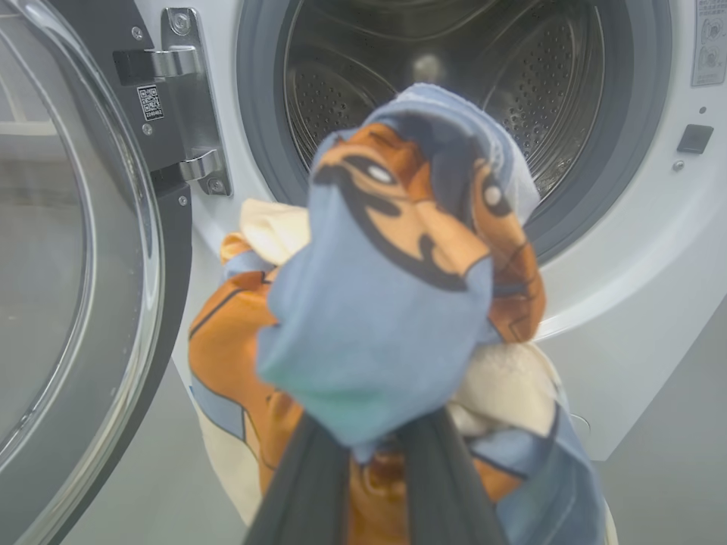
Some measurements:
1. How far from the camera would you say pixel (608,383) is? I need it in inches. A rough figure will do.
16 in
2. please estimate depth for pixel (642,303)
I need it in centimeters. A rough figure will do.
34 cm
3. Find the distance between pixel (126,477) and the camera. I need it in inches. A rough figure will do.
20 in
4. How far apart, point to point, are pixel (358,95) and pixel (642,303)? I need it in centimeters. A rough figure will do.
52 cm
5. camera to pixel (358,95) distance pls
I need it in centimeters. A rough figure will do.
63 cm
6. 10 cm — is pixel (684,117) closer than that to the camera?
No
